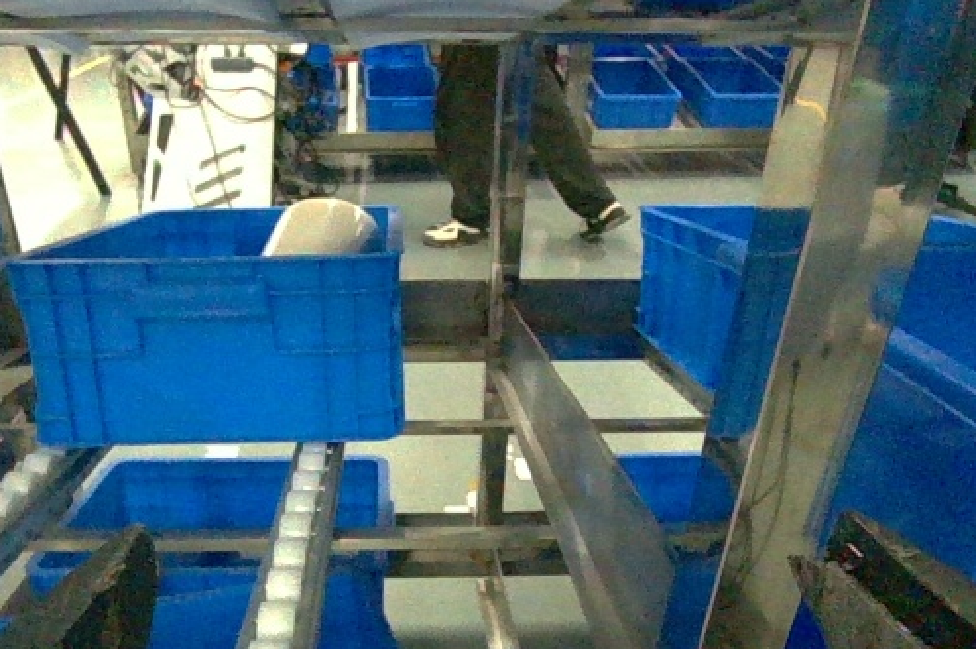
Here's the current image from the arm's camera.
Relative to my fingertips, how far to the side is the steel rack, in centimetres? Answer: right 11.4 cm
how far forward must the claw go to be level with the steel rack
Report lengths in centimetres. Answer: 16.1 cm
